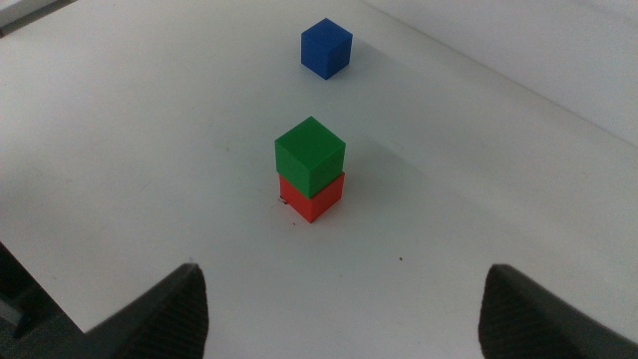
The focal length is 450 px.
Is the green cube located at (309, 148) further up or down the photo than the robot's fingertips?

The green cube located at (309, 148) is further up in the photo.

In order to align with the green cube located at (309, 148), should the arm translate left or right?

Looks like left.

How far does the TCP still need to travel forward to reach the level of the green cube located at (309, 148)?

Estimated 12.4 inches.

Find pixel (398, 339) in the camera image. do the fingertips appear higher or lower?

The fingertips are higher in the camera image.

